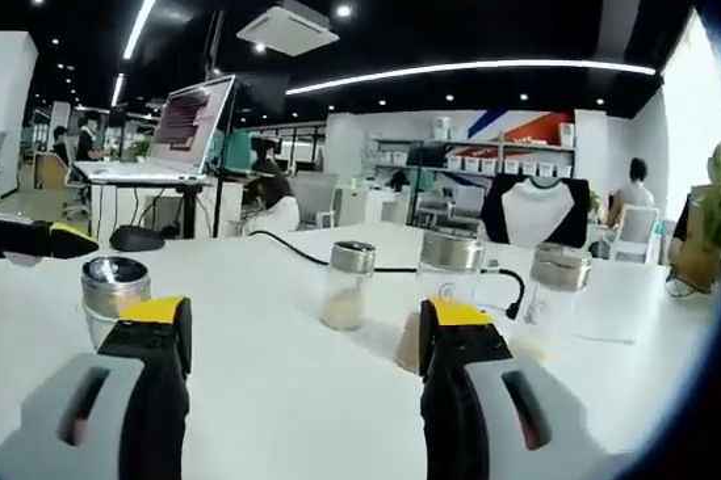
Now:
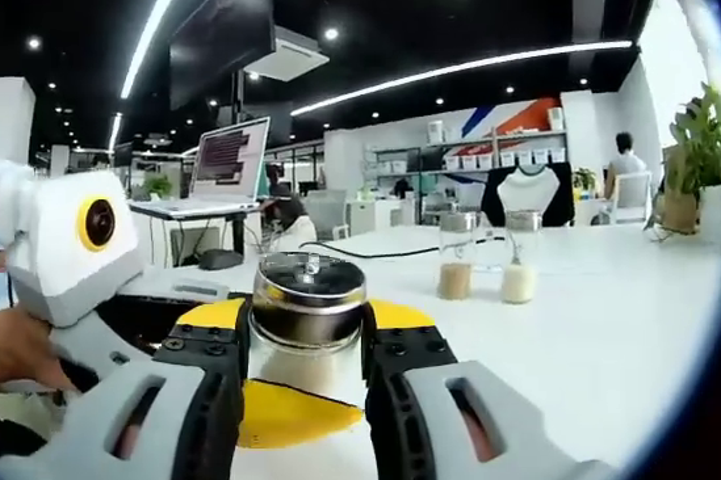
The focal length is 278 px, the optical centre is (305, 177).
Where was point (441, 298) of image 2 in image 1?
[398, 364]
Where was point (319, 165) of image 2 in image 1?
[319, 147]
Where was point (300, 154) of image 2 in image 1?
[301, 133]
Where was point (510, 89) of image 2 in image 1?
[523, 97]
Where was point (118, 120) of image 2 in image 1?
[121, 80]
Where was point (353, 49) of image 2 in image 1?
[365, 31]
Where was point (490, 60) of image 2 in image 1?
[507, 63]
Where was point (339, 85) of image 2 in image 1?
[347, 67]
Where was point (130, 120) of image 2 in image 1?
[132, 81]
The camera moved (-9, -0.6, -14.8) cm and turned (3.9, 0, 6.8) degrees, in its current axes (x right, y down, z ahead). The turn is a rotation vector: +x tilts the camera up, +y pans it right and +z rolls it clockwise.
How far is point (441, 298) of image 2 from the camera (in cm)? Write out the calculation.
Same point in image 1: (398, 364)
Lens distortion: too large to triangulate
Depth ≈ 32.9 cm
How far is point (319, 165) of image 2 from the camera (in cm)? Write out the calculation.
Same point in image 1: (319, 147)
Lens distortion: small
Without the rotation = (319, 147) rotated by (-3.9, 0, -6.8) degrees = (316, 165)
Shift in x = 316 − 319 = -3 px, too small to triangulate
Depth ≈ 602.7 cm
